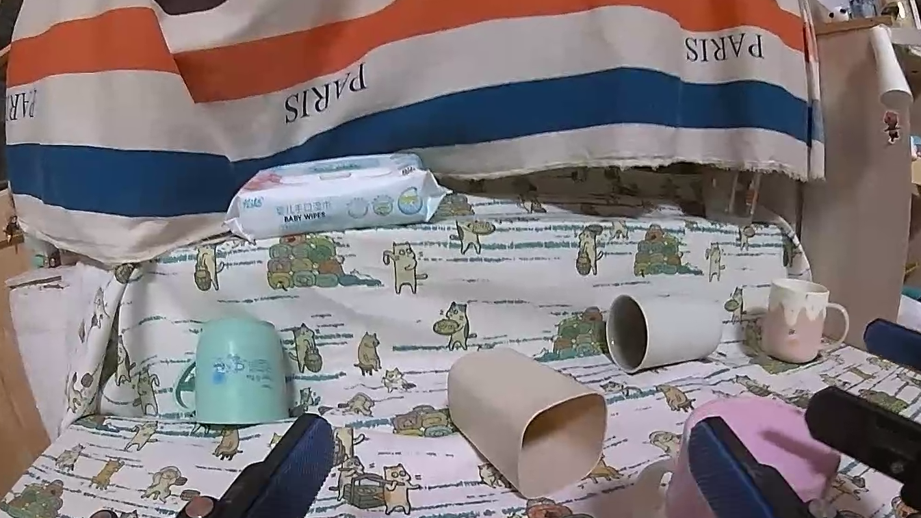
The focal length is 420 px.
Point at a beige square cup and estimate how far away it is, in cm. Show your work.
Position in the image: (542, 438)
Endpoints: (483, 455), (565, 375)
Size in the image = √((565 − 483)² + (455 − 375)²) = 115 px
Real size ≈ 7.5 cm
Distance from the camera = focal length × real size / size in the image = 420 × 7.5 / 115 = 27.4 cm
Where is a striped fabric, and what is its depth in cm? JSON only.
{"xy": [489, 7], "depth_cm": 38.3}
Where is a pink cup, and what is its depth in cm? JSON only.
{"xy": [770, 426], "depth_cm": 12.7}
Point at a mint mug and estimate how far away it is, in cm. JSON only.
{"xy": [235, 377], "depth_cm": 28.3}
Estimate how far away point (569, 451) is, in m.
0.279
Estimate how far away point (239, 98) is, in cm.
34.4
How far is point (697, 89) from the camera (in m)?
0.469
